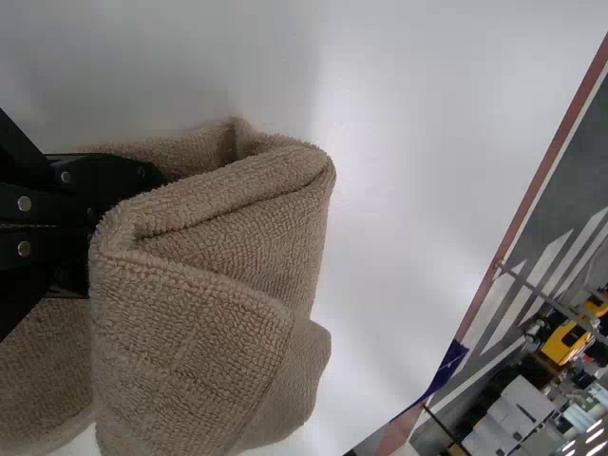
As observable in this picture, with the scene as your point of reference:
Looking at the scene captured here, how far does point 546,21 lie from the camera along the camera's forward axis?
30.2 centimetres

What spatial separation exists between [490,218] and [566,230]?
14.768ft

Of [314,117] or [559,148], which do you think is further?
[559,148]

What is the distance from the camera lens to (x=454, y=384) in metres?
5.477

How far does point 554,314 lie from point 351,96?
24.848 feet

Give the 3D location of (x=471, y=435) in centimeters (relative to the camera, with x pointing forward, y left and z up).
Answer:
(742.0, -338.0, -424.9)

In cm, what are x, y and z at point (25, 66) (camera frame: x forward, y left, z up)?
(13.9, 10.5, 6.0)

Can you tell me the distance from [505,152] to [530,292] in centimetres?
527.4

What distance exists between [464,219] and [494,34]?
0.211m

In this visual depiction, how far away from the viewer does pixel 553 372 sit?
7.599m

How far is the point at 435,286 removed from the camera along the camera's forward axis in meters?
0.504

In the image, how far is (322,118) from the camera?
0.768 ft

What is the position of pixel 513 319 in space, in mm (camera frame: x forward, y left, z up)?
(5164, -2930, -1331)

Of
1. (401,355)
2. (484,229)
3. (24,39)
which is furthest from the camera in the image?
(401,355)

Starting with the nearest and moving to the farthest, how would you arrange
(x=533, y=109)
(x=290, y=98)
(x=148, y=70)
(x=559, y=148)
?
(x=148, y=70) → (x=290, y=98) → (x=533, y=109) → (x=559, y=148)

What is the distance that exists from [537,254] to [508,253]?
33.51 inches

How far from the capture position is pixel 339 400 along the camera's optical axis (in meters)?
0.561

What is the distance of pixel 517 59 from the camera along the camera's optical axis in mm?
310

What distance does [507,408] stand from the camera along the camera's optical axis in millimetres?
7160

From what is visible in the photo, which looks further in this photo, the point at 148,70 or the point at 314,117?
the point at 314,117

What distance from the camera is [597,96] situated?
2.538 metres

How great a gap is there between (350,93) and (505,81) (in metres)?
0.174

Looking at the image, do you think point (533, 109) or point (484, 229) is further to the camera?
point (484, 229)
